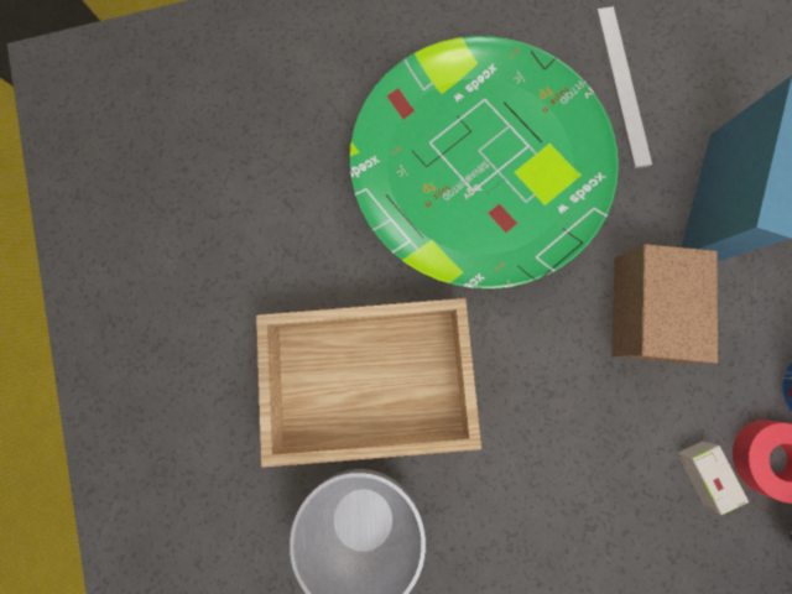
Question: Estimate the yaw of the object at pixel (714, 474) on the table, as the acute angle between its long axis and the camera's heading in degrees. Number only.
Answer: 19

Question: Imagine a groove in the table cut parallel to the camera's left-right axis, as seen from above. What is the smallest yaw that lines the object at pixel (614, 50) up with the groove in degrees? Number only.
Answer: 82

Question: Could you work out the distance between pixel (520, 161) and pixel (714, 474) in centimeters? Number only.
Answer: 32.9

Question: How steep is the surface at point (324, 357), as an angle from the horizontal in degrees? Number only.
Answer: 0

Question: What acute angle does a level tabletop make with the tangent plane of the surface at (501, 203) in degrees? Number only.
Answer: 0

